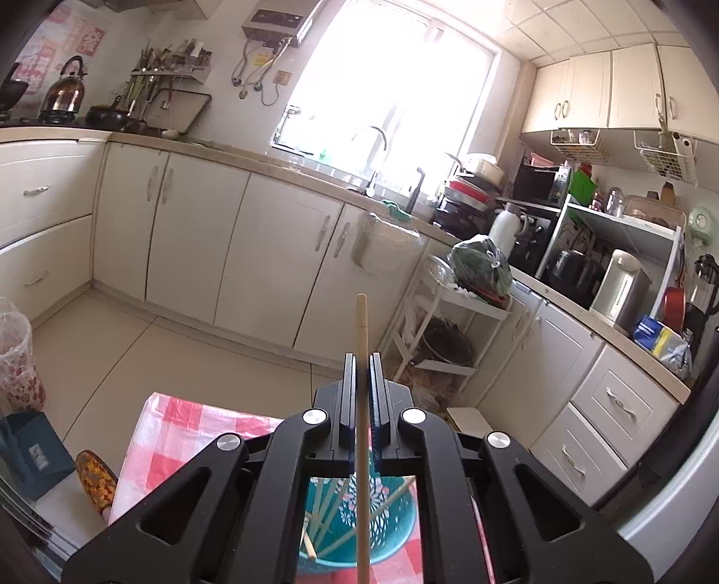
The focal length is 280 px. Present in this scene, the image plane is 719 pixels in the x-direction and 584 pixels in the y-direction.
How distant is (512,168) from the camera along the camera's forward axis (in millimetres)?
1176

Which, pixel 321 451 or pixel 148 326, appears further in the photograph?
pixel 148 326

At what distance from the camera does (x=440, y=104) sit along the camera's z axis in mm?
1404

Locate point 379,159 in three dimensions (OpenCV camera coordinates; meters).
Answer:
(0.125, -0.770, 1.476)

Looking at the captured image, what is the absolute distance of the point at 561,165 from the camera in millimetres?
1104

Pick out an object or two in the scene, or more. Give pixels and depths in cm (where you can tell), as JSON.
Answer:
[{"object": "wooden chopstick", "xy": [362, 333]}, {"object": "box", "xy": [32, 445]}, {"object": "white shelf rack", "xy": [475, 304], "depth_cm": 91.6}, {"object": "teal cut-out basket", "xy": [387, 530]}]

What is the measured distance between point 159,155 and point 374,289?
1056 mm

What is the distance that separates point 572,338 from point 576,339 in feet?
0.055

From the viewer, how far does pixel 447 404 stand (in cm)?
111.1

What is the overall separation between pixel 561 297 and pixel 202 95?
1978 millimetres

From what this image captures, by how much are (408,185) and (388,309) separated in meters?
0.827

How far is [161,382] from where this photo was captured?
776 mm

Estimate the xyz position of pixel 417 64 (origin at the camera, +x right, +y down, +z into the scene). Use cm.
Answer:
(37.7, -143.1, 127.9)

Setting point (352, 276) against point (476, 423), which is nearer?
point (476, 423)

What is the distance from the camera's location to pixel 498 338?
1025 millimetres

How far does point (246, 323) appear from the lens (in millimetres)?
1115

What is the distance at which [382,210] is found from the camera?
1.013 m
